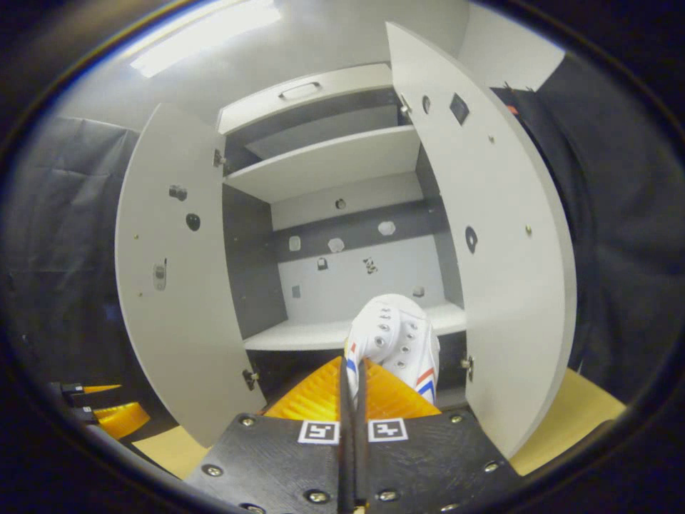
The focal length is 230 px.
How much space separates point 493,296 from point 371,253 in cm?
47.7

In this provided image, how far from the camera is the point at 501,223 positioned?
0.192m

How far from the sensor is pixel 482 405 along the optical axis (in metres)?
0.248

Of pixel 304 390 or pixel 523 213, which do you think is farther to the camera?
pixel 523 213

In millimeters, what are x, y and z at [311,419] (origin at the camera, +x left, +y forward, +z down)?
(14, 72, 76)

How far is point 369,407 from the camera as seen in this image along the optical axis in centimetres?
8.3

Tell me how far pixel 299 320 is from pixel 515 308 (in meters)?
0.654

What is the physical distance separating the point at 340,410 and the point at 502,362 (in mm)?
249

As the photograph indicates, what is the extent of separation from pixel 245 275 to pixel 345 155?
434 millimetres

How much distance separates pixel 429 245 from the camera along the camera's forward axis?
2.175 ft

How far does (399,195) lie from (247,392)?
749 millimetres

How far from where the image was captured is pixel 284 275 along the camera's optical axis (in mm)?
755

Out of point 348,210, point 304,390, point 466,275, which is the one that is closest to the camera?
point 304,390

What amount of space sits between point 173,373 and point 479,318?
49.4 cm

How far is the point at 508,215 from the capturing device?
0.570 feet

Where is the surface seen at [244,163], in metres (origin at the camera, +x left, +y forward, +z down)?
(0.300, 0.597, -0.325)

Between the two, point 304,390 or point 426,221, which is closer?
point 304,390

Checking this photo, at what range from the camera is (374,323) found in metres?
0.153

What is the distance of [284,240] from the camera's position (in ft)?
2.493

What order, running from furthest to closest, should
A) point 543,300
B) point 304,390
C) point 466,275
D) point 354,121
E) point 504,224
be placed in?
point 354,121
point 466,275
point 504,224
point 543,300
point 304,390

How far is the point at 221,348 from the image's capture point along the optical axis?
0.382 metres

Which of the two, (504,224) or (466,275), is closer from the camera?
(504,224)

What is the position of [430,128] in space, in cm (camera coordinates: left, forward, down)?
(-14.7, 31.1, -24.9)
